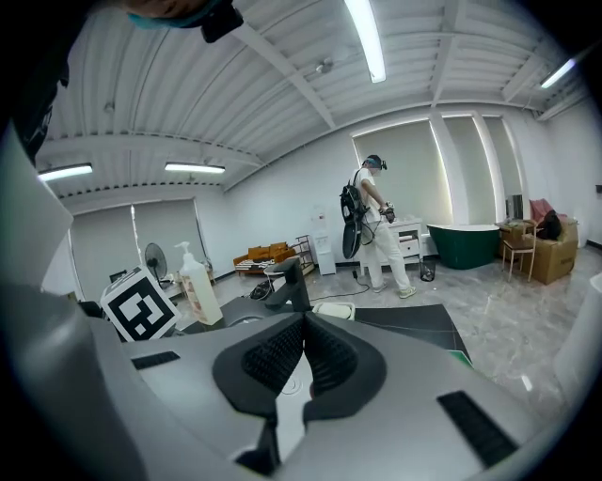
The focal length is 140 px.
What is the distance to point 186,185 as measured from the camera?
11.626ft

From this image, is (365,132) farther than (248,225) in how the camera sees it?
No

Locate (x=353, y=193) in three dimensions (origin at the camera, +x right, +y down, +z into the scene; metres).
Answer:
(0.599, -0.579, 1.577)

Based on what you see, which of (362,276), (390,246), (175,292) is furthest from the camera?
(175,292)

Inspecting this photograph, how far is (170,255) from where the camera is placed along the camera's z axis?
3.322 metres

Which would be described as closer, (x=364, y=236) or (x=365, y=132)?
(x=364, y=236)

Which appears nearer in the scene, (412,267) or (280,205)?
(412,267)

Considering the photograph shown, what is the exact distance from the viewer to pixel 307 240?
3.439 meters

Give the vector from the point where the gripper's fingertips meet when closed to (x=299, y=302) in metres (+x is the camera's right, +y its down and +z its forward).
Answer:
(-0.002, 0.131, 0.302)

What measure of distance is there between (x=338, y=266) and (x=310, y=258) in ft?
2.307

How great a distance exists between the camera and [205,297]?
1.520ft

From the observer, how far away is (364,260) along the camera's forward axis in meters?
2.365

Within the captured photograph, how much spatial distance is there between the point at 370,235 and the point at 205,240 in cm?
462.1

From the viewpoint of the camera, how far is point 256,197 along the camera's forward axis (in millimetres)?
3983

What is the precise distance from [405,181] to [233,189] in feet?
15.925

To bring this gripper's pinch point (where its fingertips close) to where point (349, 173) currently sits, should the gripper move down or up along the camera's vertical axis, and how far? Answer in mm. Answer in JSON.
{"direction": "up", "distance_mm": 1500}

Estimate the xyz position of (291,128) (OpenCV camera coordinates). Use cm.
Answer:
(-23.6, -238.6, 250.5)

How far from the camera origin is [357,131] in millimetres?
2456

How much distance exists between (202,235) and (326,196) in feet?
12.872

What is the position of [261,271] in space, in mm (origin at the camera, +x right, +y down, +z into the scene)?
(-1020, 758, 3468)

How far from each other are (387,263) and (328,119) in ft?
9.337

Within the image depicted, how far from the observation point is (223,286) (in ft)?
11.695

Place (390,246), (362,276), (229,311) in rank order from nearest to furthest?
(229,311) → (390,246) → (362,276)

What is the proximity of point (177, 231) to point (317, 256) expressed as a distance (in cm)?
419.9

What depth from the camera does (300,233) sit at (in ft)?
11.651

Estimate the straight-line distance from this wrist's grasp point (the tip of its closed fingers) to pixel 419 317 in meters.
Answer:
0.407

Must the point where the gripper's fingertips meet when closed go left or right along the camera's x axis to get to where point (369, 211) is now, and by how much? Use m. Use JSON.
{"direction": "right", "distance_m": 0.801}
